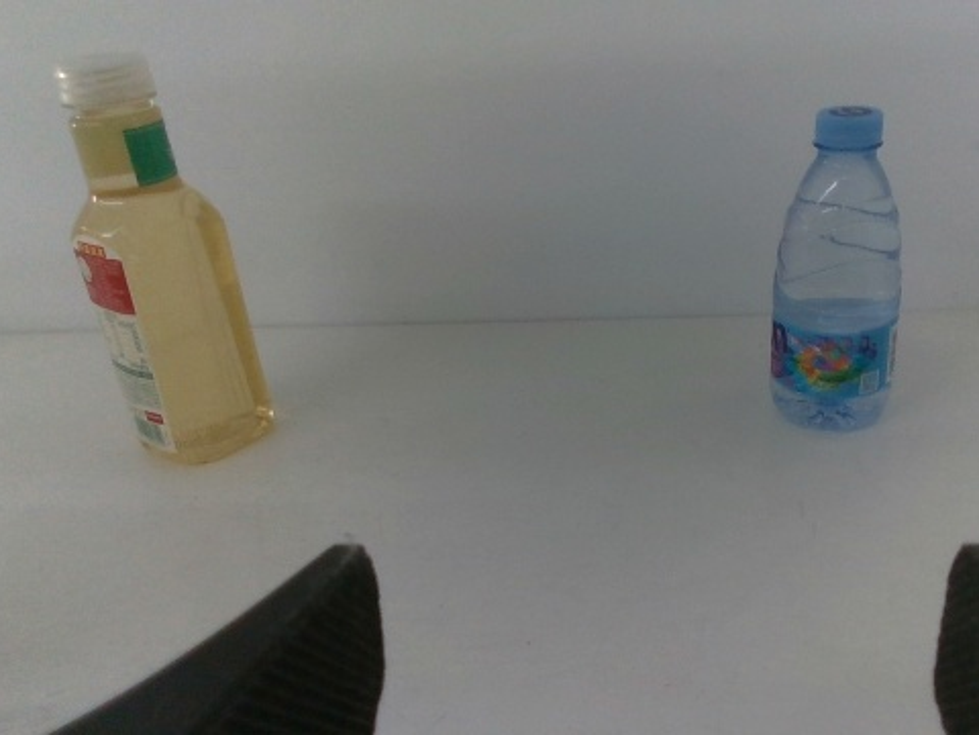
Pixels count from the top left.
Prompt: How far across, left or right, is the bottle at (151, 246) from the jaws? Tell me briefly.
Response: 23cm left to line up with the bottle at (151, 246).

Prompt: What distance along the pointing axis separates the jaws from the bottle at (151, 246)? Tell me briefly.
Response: Approx. 34cm.

